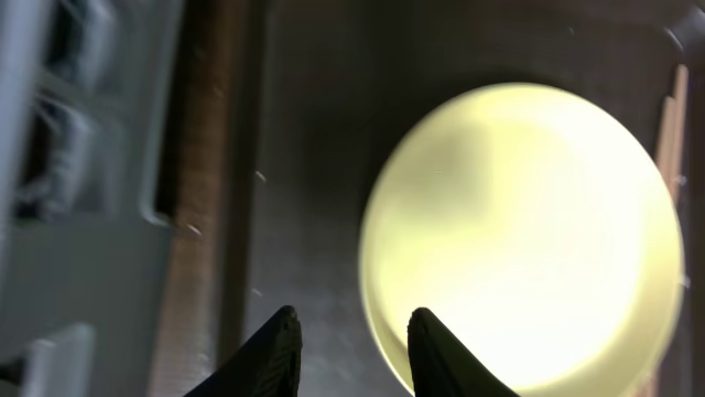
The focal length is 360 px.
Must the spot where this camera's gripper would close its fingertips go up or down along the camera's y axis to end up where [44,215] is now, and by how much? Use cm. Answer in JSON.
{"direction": "up", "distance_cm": 2.9}

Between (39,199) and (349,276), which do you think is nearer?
(39,199)

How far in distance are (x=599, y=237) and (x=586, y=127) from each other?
6.4cm

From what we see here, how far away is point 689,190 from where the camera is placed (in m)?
0.234

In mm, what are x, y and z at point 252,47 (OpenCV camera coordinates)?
(-55, -81, 190)

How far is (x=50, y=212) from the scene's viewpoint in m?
0.104

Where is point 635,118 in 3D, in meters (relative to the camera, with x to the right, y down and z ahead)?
(0.181, -0.052, 0.230)

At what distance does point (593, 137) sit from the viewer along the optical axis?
0.202m

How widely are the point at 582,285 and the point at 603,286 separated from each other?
0.044 feet

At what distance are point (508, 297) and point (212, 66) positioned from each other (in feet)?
0.662

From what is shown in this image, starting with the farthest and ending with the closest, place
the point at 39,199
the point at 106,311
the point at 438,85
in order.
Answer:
the point at 438,85 → the point at 106,311 → the point at 39,199

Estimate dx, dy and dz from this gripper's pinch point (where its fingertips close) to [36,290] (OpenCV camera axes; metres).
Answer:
(-0.090, -0.008, 0.006)

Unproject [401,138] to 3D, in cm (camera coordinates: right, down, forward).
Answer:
(2.6, -3.4, 20.2)

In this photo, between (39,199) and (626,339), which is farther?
(626,339)

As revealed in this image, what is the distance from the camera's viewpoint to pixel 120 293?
0.473 ft

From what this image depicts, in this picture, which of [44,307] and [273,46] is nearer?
[44,307]

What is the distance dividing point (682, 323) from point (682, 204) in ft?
0.252

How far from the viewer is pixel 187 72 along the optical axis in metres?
0.182

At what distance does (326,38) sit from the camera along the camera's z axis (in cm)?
19.8

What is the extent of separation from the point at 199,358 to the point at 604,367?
21.9 cm

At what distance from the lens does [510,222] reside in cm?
19.8

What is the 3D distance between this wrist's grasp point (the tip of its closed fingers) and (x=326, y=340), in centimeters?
10.5

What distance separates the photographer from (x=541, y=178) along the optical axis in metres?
0.201

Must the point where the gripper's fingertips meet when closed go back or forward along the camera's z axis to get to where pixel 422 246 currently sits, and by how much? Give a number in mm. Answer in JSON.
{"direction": "forward", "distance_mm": 96}

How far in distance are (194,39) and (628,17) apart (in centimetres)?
27.0

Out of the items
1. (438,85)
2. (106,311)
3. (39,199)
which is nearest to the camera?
(39,199)

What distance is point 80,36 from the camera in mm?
117
